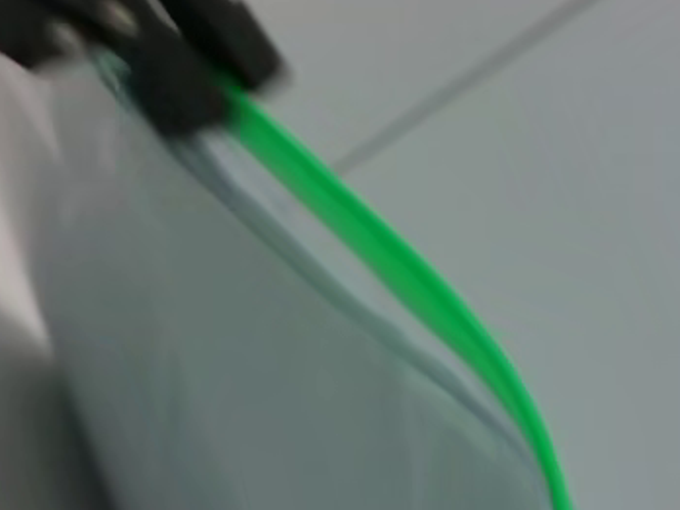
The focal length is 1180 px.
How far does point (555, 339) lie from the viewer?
0.49 metres

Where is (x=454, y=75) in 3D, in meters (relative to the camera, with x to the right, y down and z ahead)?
(0.054, -0.084, 0.559)

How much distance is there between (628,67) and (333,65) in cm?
14.4

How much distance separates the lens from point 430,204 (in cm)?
54.2

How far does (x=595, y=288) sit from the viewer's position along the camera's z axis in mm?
490

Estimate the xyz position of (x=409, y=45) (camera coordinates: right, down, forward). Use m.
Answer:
(0.034, -0.101, 0.574)

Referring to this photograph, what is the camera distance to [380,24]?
58.4cm

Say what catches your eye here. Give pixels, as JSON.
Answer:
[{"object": "zipper", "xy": [425, 294]}]

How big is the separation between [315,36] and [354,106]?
48 mm

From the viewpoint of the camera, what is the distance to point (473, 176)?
54.0 centimetres

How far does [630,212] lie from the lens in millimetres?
498

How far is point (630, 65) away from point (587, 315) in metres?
0.12

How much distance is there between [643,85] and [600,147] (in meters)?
0.03

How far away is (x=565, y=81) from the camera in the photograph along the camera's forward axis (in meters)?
0.54

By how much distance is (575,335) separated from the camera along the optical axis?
19.02 inches
